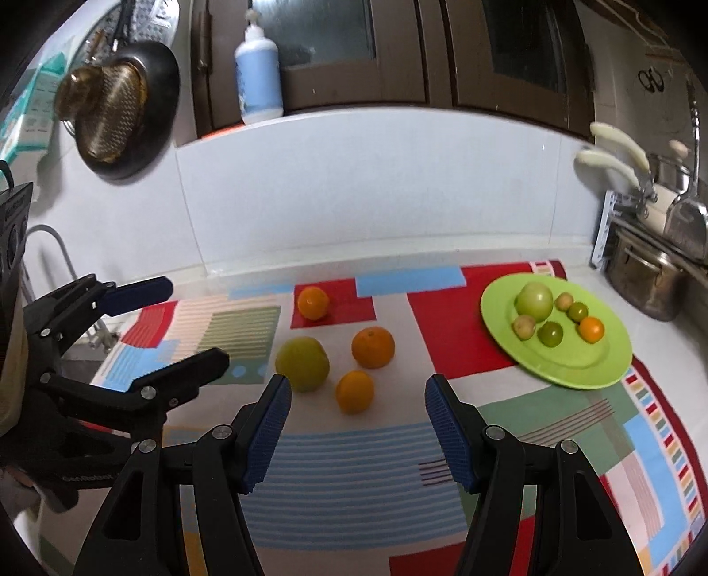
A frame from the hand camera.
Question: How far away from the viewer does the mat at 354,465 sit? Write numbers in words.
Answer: eighteen centimetres

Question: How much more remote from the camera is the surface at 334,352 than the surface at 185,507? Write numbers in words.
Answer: fifteen centimetres

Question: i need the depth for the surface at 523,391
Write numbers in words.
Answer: twenty-two centimetres

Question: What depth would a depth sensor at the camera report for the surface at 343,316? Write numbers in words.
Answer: thirty-four centimetres

